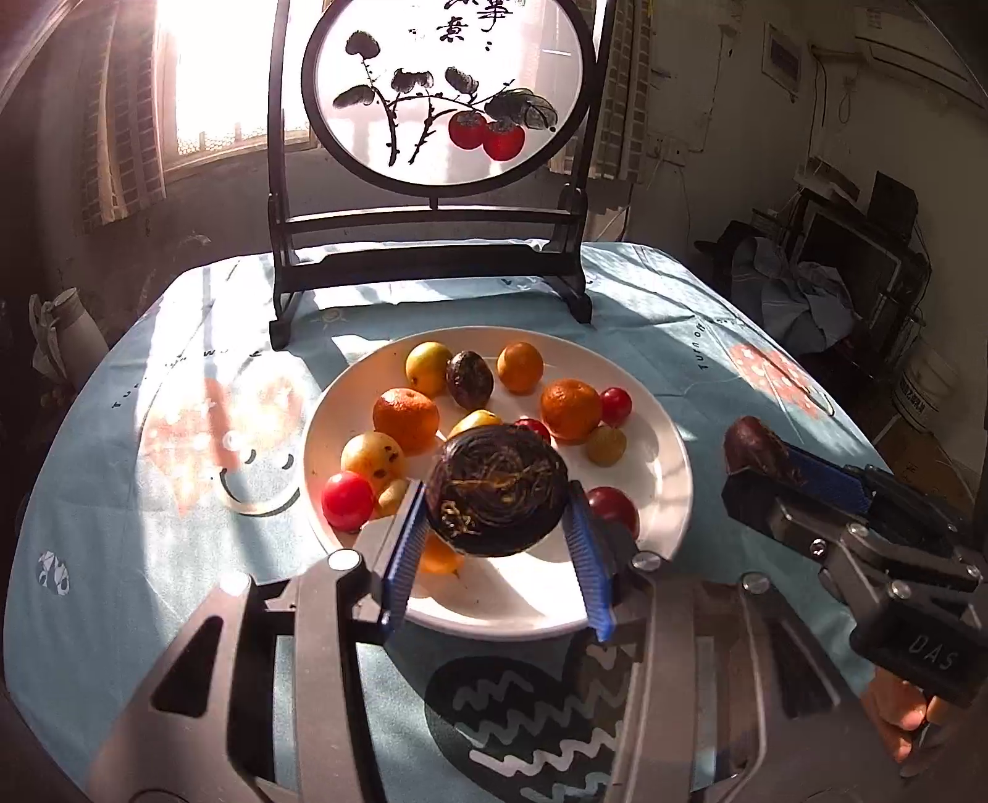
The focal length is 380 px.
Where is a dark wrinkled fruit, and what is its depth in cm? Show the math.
Pixel: (468, 375)
Opposite edges: (448, 391), (490, 370)
Span in the image = sqrt((490 - 448)^2 + (391 - 370)^2) = 47 px
Physical span: about 3.6 cm
Depth = focal length * physical span / span in the image = 380 * 3.6 / 47 = 29.1 cm
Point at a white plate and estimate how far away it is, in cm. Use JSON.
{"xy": [526, 595], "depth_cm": 18.2}
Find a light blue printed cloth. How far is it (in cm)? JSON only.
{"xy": [197, 517], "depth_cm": 18.3}
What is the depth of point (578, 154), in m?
0.37
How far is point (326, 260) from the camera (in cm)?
37.4
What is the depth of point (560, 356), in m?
0.33
